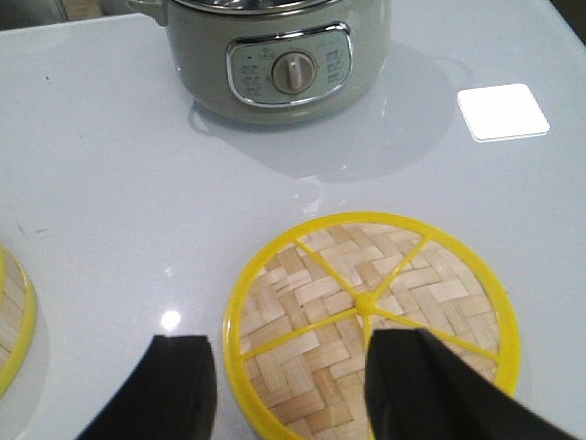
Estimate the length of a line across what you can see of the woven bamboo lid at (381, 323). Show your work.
Actual size ≈ 22.3 cm
Endpoints: (248, 419), (475, 256)
Apparent size = √((475 − 248)² + (419 − 256)²) = 279 px
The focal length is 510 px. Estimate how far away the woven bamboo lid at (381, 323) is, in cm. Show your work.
Depth = focal length × actual size / apparent size = 510 × 22.3 / 279 = 40.8 cm
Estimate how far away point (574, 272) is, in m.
0.425
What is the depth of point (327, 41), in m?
0.469
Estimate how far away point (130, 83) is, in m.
0.643
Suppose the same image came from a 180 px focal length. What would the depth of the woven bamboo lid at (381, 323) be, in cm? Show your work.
Depth = focal length × actual size / apparent size = 180 × 22.3 / 279 = 14.4 cm
